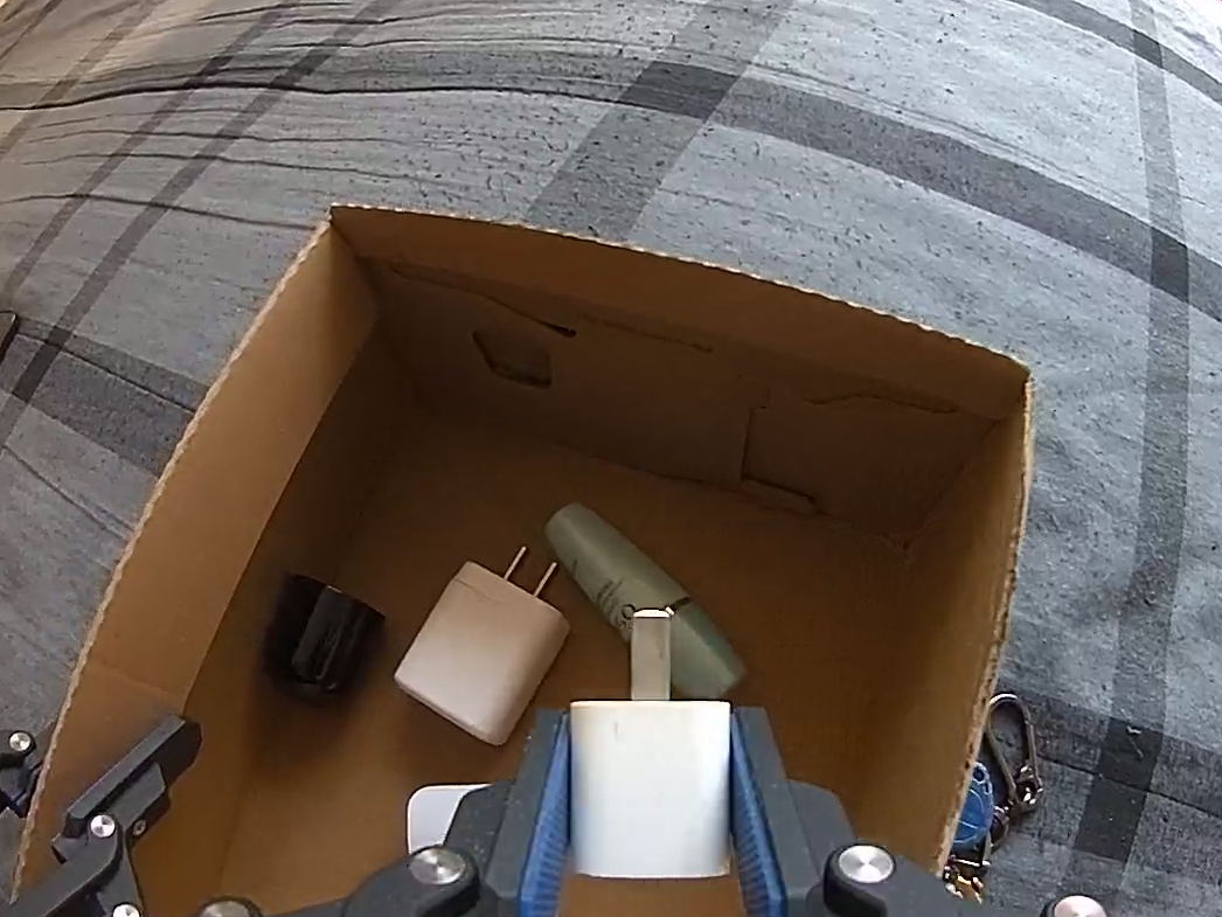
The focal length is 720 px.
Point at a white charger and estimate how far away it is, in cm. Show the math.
Location: (481, 650)
Edges: (442, 717), (522, 589)
Size in pixels = √((522 − 442)² + (717 − 589)²) = 151 px
Real size ≈ 5.0 cm
Depth = focal length × real size ÷ size in pixels = 720 × 5.0 ÷ 151 = 23.8 cm
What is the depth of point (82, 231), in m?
0.37
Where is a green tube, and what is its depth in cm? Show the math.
Location: (618, 582)
Edges: (559, 510), (726, 694)
Size in pixels = √((726 − 559)² + (694 − 510)²) = 248 px
Real size ≈ 8.7 cm
Depth = focal length × real size ÷ size in pixels = 720 × 8.7 ÷ 248 = 25.3 cm
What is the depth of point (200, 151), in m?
0.39
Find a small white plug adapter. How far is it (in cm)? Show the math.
Location: (651, 786)
Edges: (571, 742), (729, 742)
Size in pixels = 729 − 571 = 158 px
Real size ≈ 2.4 cm
Depth = focal length × real size ÷ size in pixels = 720 × 2.4 ÷ 158 = 10.9 cm
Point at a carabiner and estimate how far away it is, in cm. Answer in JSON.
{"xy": [1009, 772], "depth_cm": 23.2}
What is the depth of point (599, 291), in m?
0.19
